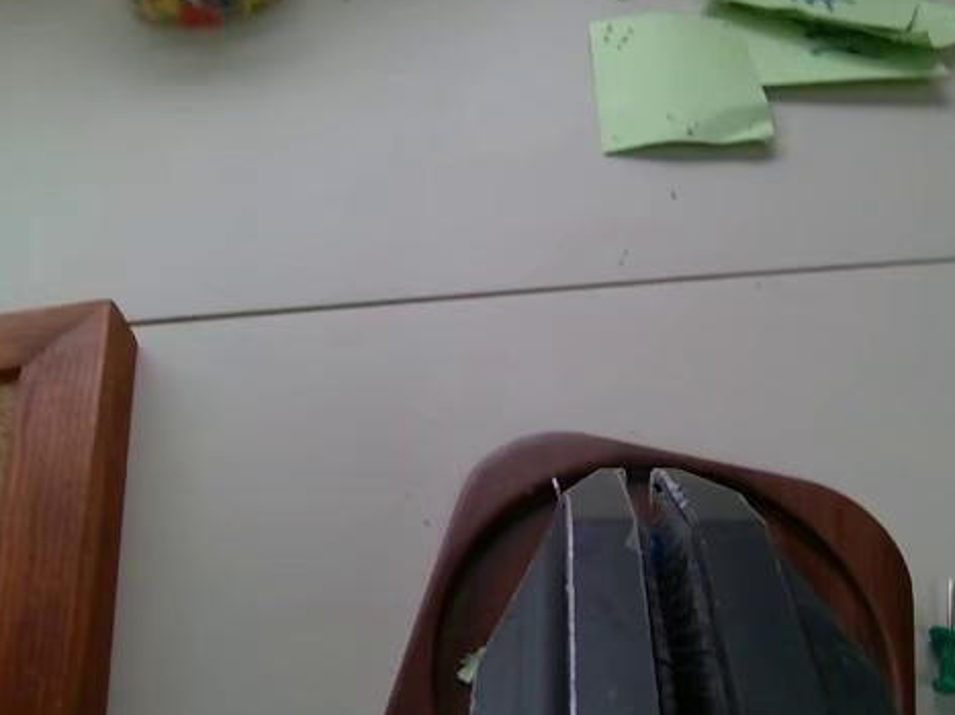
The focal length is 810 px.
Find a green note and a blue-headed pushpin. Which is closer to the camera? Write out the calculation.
Green note: pixel (675, 78), depth ≈ 27.4 cm
Blue-headed pushpin: pixel (949, 638), depth ≈ 15.7 cm
Comparison: 15.7 < 27.4
Closer to the camera: blue-headed pushpin
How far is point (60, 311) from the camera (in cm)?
19.1
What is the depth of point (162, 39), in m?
0.277
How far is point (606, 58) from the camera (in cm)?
28.1
